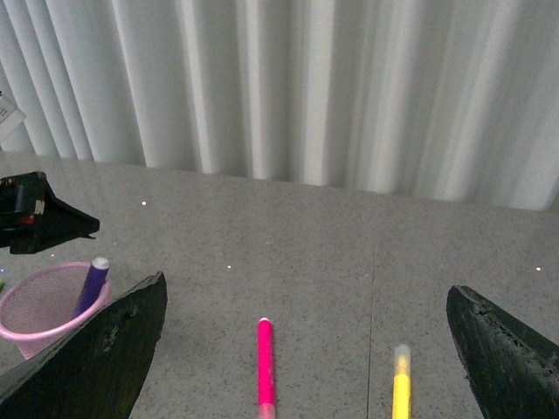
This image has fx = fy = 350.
- If a text caption were centered exactly between the yellow marker located at <403, 355> and the pink pen located at <266, 392>, on which side of the caption would the yellow marker located at <403, 355> be: right or left?
- right
- Sideways bump of the yellow marker located at <403, 355> with the gripper: leading edge is right or left, camera view?
- right
